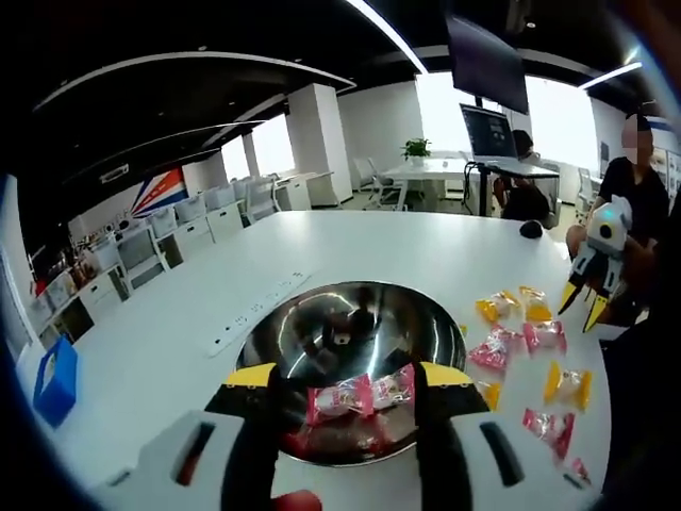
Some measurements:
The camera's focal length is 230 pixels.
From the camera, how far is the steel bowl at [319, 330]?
The steel bowl at [319, 330] sits about 9.1 inches away.
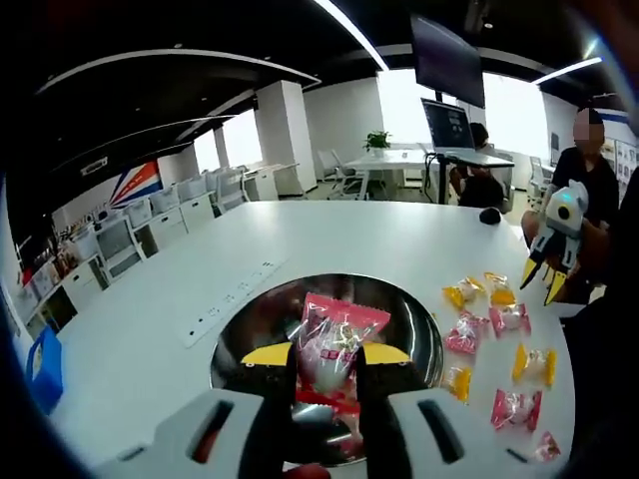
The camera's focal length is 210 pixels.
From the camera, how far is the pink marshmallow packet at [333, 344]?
The pink marshmallow packet at [333, 344] sits about 4.1 inches away.
